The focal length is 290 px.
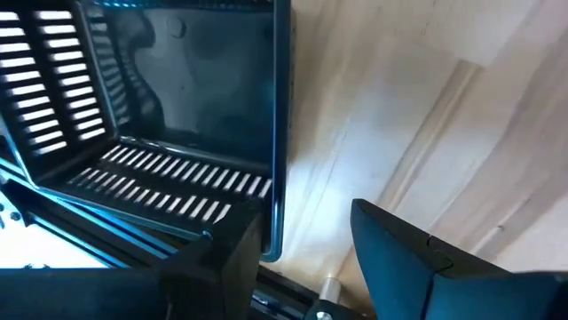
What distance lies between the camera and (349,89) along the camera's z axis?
137mm

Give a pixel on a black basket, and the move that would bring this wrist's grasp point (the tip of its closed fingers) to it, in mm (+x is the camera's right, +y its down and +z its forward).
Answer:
(177, 89), offset (-74, -62, 59)

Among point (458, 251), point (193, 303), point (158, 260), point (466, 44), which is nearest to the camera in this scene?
point (193, 303)

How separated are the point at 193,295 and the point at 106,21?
18.0cm

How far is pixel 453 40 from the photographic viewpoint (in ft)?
0.376

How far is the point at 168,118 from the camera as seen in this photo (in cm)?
18.1

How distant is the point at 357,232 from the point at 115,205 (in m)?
0.130

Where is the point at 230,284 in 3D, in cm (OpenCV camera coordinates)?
(-1.2, 2.7, 6.2)

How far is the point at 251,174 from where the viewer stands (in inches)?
6.80

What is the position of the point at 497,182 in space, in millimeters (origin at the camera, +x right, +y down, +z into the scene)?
(99, 9, 134)

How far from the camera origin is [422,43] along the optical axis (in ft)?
0.389

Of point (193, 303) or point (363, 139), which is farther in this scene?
point (363, 139)

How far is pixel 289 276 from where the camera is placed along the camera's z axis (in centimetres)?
21.3

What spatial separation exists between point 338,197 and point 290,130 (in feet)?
0.158

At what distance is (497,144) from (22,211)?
370mm

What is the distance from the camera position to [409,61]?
0.123 m

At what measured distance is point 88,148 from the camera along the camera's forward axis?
0.596 feet

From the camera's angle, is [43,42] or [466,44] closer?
[466,44]
